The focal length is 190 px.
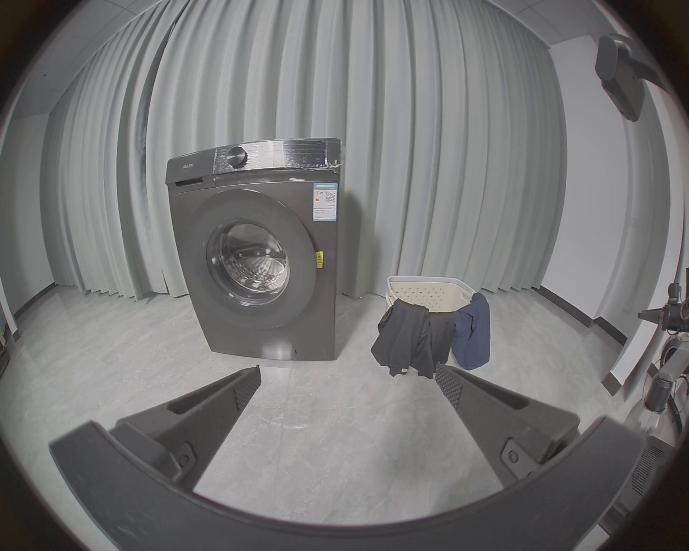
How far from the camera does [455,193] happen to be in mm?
1031

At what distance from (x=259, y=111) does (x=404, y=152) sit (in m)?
0.844

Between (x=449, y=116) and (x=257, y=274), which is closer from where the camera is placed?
(x=257, y=274)

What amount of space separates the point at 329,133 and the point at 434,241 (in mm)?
951

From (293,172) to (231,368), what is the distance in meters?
0.810

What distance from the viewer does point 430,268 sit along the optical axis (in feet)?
4.210

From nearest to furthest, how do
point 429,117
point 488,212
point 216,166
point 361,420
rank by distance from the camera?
point 216,166 → point 361,420 → point 429,117 → point 488,212

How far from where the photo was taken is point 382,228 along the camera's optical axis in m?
1.157

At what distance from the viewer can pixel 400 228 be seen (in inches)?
43.27

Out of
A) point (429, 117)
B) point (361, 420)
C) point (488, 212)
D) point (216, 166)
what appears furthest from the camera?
point (488, 212)

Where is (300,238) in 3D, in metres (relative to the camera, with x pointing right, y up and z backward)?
(-0.121, 0.104, -0.512)

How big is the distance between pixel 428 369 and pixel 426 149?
115.7cm

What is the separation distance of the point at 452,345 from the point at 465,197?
102.9 centimetres

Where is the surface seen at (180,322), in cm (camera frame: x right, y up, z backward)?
(-101.4, -29.5, -91.4)

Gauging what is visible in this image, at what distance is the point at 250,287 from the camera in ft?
2.251

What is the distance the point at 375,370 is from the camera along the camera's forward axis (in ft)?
2.454

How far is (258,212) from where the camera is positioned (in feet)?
1.590

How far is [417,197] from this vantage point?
3.516 feet

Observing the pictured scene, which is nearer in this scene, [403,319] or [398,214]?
[403,319]

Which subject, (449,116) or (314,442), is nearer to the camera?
(314,442)

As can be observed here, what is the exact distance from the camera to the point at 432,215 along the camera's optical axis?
1.143 m

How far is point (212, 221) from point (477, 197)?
4.827ft

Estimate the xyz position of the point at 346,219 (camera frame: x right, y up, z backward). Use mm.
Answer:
(18, 343, -1119)
